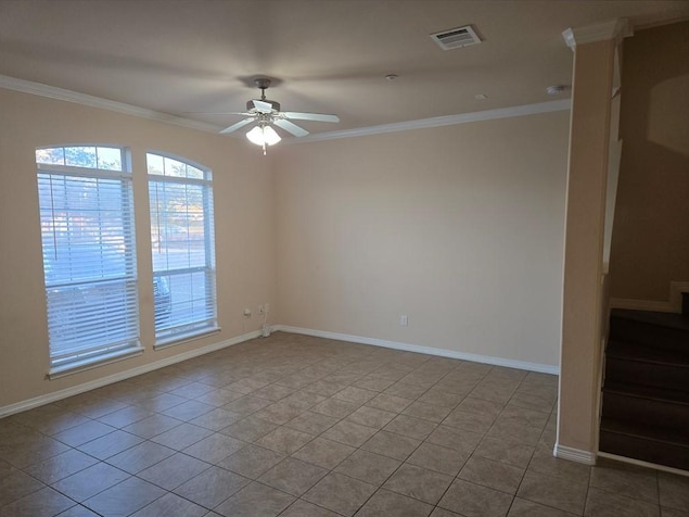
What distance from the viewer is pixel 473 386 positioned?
422 centimetres

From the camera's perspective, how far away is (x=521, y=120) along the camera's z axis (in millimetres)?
4467

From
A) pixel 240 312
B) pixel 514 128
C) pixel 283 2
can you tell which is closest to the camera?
pixel 283 2

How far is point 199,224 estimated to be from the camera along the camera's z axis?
17.2 feet

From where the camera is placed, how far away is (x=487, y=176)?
4.71 meters

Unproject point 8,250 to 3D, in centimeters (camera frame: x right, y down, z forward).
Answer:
(-275, -7, 355)

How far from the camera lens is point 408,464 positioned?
9.42ft

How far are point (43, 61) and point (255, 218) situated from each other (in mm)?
3109

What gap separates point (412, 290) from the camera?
5.28 m

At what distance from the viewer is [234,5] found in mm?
2299

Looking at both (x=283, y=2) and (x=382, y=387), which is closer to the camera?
(x=283, y=2)

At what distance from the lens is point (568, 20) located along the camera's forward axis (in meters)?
2.47

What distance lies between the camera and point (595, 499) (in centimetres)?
248

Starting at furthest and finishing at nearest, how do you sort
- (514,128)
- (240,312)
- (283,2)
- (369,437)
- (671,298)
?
1. (240,312)
2. (514,128)
3. (671,298)
4. (369,437)
5. (283,2)

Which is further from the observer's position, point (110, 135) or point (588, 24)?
point (110, 135)

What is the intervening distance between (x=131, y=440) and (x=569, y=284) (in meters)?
3.25

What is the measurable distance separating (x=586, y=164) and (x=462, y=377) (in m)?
2.53

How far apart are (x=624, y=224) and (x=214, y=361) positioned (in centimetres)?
445

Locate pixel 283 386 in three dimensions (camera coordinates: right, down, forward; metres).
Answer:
(-0.60, 1.25, 4.25)

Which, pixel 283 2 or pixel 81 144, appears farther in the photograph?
pixel 81 144

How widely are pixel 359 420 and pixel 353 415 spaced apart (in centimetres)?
11

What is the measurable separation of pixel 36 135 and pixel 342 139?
3.26m

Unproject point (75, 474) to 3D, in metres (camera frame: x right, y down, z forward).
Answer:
(-1.72, 1.38, 2.77)
